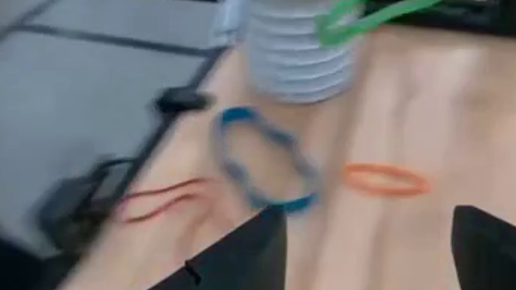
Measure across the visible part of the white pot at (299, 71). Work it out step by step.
True span ≈ 11.5 cm
Edge pixels: (246, 42), (355, 48)
Apparent span = √((355 − 246)² + (48 − 42)²) = 109 px
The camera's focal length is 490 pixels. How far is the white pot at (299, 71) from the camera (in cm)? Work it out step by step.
Depth = focal length × true span ÷ apparent span = 490 × 11.5 ÷ 109 = 51.7 cm
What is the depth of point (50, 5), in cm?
248.0
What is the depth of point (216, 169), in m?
0.458
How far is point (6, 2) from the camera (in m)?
2.486
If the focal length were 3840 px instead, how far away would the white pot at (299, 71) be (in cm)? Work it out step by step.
Depth = focal length × true span ÷ apparent span = 3840 × 11.5 ÷ 109 = 405.1 cm
